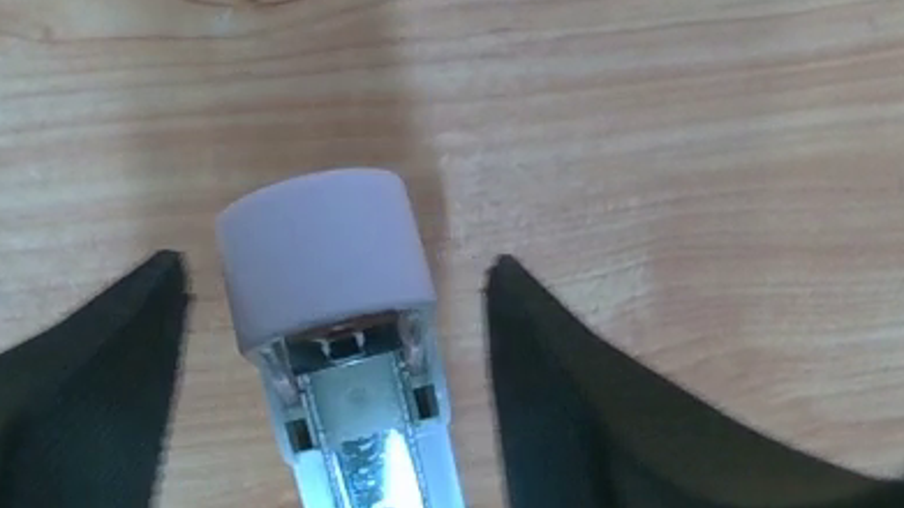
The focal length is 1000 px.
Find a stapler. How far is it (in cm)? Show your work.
Location: (338, 402)
Endpoints: (274, 418), (444, 382)
Apparent span = √((444 − 274)² + (418 − 382)²) = 174 px
Real span ≈ 2.7 cm
Distance = focal length × real span ÷ apparent span = 1000 × 2.7 ÷ 174 = 15.5 cm
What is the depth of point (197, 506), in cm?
17.7
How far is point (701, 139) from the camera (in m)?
0.18
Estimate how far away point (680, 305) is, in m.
0.18
